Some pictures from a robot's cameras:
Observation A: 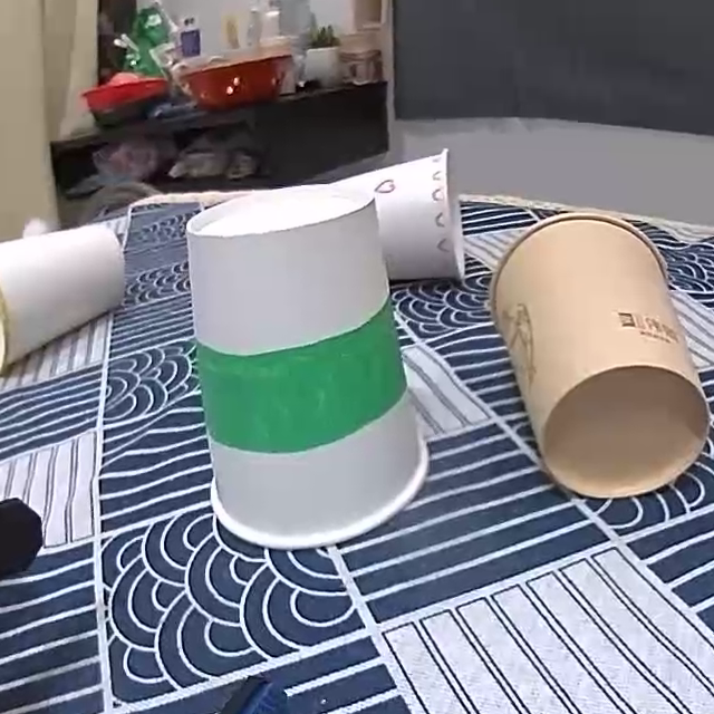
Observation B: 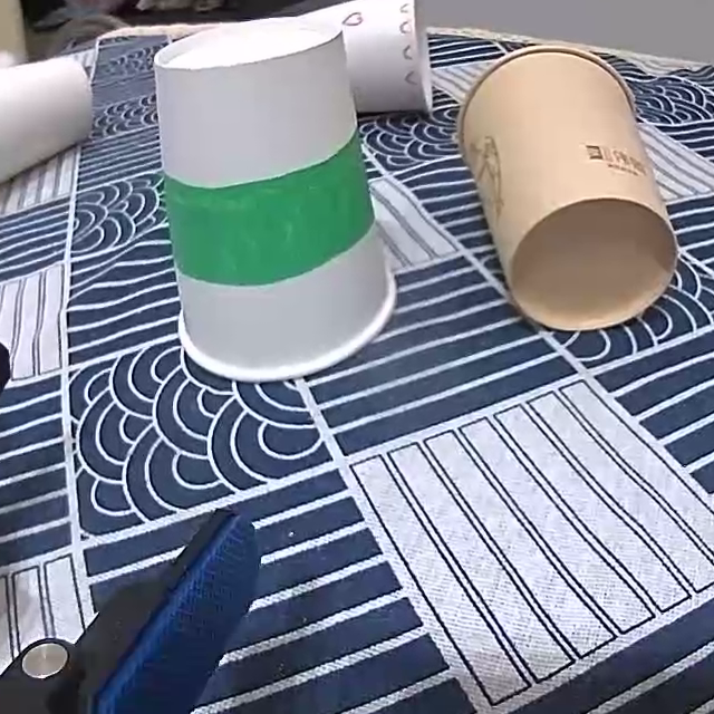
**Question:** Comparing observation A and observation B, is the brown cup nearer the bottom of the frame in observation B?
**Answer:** no

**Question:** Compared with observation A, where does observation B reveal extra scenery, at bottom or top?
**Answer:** bottom

